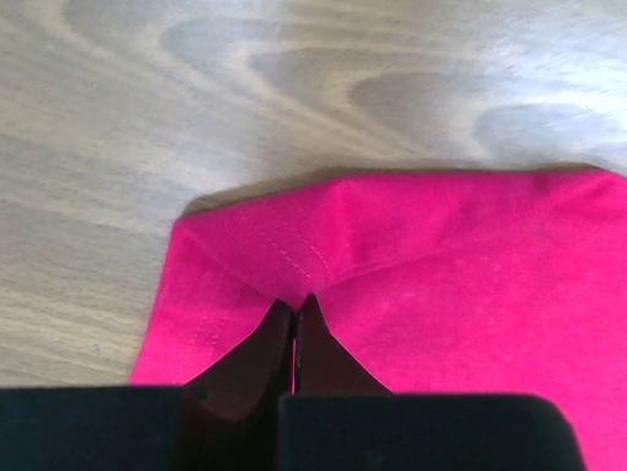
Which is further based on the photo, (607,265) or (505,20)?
(607,265)

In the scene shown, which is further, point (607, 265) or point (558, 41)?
point (607, 265)

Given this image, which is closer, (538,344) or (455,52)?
(455,52)

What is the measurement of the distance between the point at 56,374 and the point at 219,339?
6.4 centimetres

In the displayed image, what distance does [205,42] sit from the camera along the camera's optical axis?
0.416 ft

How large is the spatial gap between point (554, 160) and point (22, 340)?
0.597 feet

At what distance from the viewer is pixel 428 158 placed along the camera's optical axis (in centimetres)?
13.7

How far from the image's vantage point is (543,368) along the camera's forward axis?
0.162 meters

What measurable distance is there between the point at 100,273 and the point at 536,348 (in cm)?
14.5

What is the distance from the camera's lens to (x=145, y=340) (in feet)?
0.538

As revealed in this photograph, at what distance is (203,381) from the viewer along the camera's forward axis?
0.082 m

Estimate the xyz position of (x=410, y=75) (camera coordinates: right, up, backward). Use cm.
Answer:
(2.6, 4.2, -12.8)

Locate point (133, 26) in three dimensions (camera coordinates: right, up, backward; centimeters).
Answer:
(-4.7, 5.4, -12.6)

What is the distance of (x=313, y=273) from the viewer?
0.149 m

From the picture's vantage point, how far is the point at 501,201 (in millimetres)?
138

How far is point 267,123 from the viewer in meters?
0.135

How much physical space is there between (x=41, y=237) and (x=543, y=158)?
0.153m

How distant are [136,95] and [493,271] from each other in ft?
0.383

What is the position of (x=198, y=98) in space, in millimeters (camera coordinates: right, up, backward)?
(-31, 38, -132)

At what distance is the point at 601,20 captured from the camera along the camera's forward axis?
0.121m

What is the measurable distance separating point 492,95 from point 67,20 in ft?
0.373
